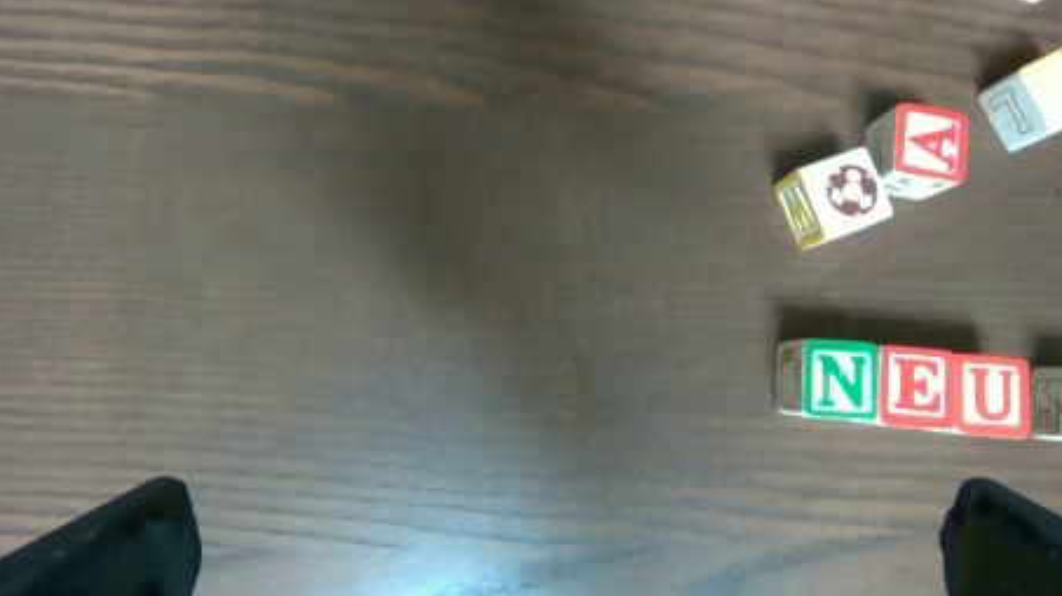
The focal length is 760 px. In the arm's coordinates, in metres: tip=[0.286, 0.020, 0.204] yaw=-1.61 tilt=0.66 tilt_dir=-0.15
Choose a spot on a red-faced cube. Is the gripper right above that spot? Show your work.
Red-faced cube: at (920, 134)
Spot straight below the gripper: (515, 443)
Gap right in the picture: about 0.159 m
Gap up in the picture: about 0.121 m
Picture right, in the arm's axes = (cos(yaw), sin(yaw)) = (cos(-1.61), sin(-1.61)) = (-0.039, -0.999)
Picture up, in the arm's axes = (-sin(yaw), cos(yaw)) = (0.999, -0.039)
Move = gap right * picture right + gap up * picture up = 0.159 * (-0.039, -0.999) + 0.121 * (0.999, -0.039) = (0.115, -0.164) m
New position = tip + move = (0.286, 0.020) + (0.115, -0.164) = (0.401, -0.144) m
Distance to move = sqrt(0.115^2 + (-0.164)^2) = 0.200 m
Lined up (within 0.02 m)? 0.200 >= 0.02, so no
